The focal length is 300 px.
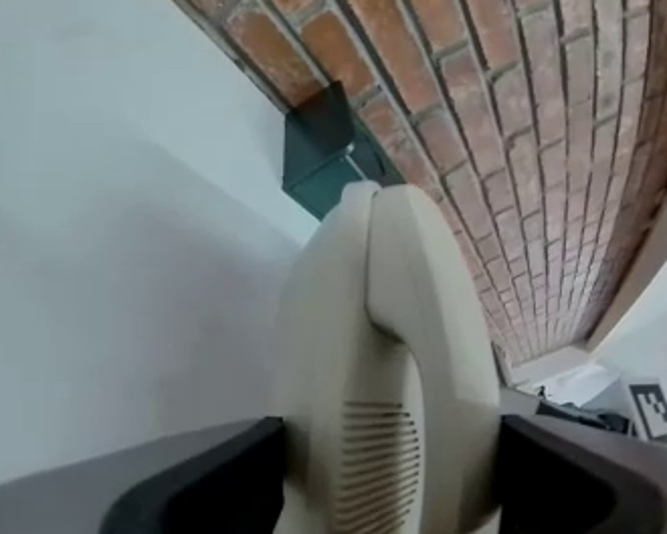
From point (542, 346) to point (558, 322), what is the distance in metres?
0.599

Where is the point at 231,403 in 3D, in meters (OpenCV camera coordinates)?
(-0.055, 0.071, 0.154)

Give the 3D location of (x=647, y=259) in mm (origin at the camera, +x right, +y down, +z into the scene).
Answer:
(1068, -27, 716)

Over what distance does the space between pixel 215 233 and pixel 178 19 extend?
23.9 centimetres

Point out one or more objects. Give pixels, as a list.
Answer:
- handset (439, 338)

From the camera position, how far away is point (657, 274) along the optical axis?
26.64 inches

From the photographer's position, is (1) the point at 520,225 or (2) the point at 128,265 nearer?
(2) the point at 128,265

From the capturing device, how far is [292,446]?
0.268 feet

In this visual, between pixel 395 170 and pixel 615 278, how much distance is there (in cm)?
126.6

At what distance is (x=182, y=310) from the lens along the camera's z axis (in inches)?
6.16

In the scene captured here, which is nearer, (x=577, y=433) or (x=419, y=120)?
(x=577, y=433)

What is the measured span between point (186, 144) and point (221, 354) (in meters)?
0.147

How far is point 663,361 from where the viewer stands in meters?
1.653

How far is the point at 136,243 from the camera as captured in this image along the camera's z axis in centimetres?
14.9

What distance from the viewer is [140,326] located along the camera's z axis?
0.134 meters

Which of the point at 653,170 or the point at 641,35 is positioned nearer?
the point at 641,35

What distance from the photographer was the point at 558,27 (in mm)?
265

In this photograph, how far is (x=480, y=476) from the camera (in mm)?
61
